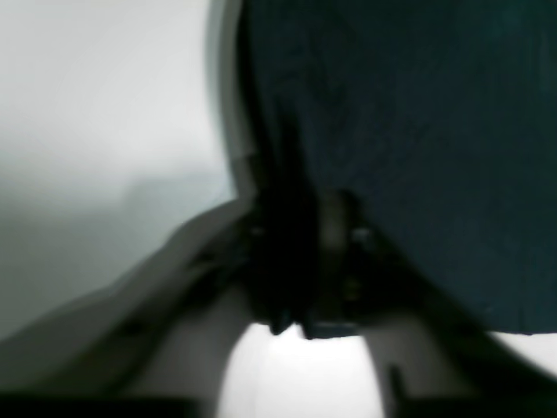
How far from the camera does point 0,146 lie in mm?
78

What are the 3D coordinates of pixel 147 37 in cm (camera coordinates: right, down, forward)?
(-3.6, -4.8, 9.0)

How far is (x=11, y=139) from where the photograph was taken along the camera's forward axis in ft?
0.257

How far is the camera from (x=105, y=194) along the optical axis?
8.6 cm

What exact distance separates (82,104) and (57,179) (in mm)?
20

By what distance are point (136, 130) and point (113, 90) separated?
1.1cm

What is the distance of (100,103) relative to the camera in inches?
3.38

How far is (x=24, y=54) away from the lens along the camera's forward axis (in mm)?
79

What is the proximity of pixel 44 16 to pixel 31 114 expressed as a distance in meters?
0.025

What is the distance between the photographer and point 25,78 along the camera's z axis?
7.9cm

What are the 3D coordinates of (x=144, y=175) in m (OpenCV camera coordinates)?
(-0.037, -0.009, 0.091)

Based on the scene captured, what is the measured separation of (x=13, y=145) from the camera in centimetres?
7.9

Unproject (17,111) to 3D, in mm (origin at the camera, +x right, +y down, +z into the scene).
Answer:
(-62, -23, 79)

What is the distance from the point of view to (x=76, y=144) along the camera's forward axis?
0.084 metres

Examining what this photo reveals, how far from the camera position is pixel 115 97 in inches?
3.44

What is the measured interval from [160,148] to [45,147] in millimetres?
26
